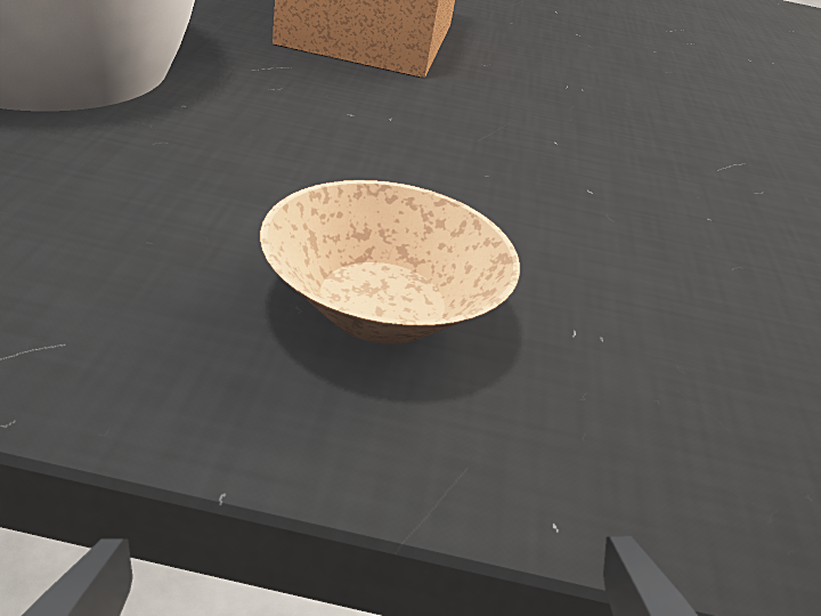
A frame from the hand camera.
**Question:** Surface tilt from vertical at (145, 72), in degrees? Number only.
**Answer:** 22

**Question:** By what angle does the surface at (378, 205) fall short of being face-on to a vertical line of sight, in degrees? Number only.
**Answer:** 49

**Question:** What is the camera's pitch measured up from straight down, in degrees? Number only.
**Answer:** 54

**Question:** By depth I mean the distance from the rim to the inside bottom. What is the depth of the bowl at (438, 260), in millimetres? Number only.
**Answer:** 21

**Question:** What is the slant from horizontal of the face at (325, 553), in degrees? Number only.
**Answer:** 90

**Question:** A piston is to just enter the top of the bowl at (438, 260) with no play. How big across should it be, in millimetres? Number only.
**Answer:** 79

